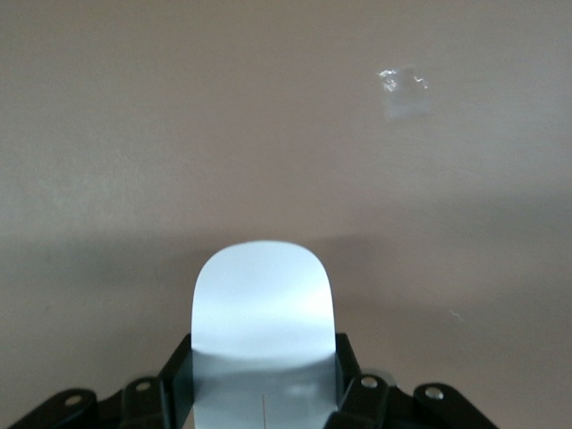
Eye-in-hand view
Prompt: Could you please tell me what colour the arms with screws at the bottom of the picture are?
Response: They are black.

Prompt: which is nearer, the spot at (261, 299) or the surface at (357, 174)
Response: That would be the spot at (261, 299).

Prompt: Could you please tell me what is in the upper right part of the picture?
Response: It is a small, shiny piece of something clear that looks like plastic.

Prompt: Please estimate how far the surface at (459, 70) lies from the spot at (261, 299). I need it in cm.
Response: Somewhere around 16.9 cm.

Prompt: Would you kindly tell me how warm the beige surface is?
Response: I'm sorry, but I can't tell the surface's temperature from a photo.

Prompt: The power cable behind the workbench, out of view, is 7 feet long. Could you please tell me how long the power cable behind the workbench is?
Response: 7 feet

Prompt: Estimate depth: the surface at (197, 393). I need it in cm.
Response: It's 14.0 cm away.

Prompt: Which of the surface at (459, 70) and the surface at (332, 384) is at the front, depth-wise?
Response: the surface at (332, 384)

